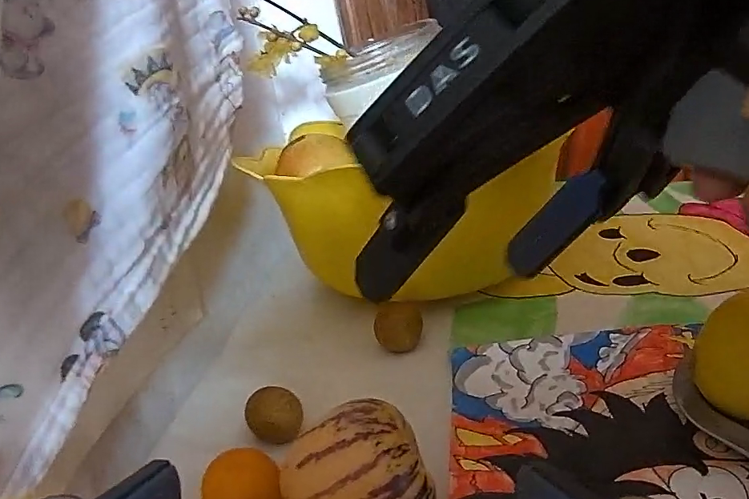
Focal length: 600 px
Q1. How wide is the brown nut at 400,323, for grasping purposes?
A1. about 1.1 inches

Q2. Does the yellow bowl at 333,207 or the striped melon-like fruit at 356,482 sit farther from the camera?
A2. the yellow bowl

